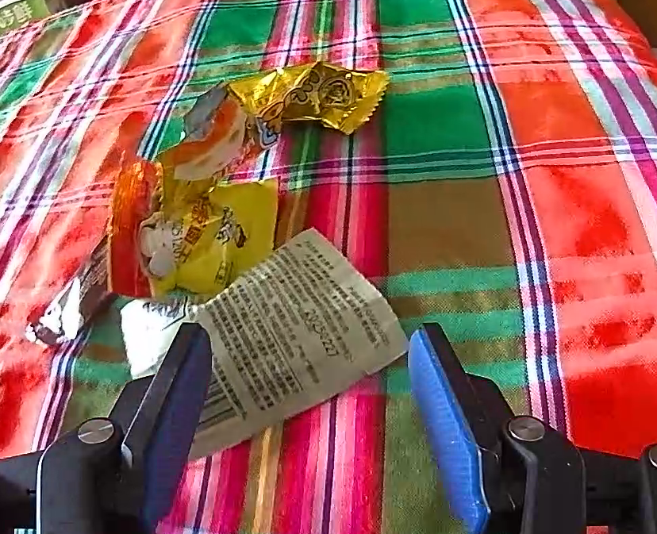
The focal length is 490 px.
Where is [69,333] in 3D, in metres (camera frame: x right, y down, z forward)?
(-0.092, 0.026, 0.158)

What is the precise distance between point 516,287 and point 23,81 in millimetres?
358

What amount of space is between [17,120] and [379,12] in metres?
0.243

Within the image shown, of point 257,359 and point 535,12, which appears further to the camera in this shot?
point 535,12

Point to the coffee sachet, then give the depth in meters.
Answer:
(72, 309), 0.162 meters

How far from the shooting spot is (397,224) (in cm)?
16.9

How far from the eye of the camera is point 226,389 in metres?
0.136

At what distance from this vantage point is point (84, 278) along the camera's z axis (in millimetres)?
167

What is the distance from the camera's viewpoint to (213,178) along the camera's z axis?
0.557 ft

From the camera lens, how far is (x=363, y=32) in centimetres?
24.4

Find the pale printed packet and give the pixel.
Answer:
(302, 325)

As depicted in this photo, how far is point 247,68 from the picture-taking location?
0.806 ft

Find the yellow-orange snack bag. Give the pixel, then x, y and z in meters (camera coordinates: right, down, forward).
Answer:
(199, 238), at (-0.043, -0.009, 0.160)

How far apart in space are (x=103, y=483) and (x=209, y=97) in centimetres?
14.0

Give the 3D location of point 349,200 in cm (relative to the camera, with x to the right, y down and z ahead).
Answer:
(0.8, -2.4, 17.9)

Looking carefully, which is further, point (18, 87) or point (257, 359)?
point (18, 87)

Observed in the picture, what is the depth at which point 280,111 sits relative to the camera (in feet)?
0.642

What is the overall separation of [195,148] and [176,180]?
0.012 m

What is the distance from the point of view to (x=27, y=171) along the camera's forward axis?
0.750 feet

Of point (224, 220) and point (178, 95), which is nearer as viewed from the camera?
point (224, 220)

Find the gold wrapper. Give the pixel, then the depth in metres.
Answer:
(310,95), 0.197 metres
